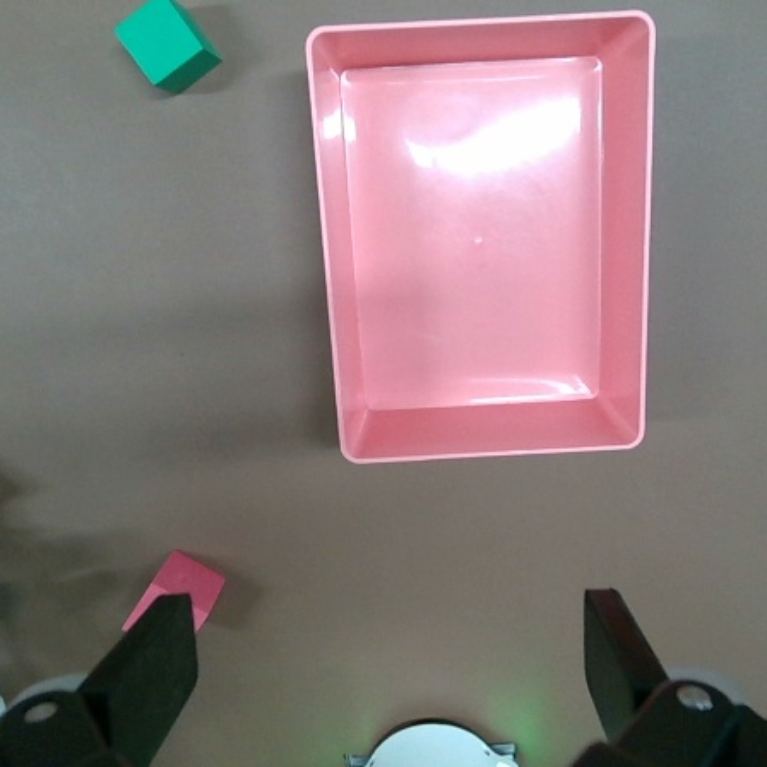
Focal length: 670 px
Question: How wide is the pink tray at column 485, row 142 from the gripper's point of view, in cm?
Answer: 24.3 centimetres, roughly.

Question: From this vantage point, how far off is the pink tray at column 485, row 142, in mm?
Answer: 560 millimetres, roughly.

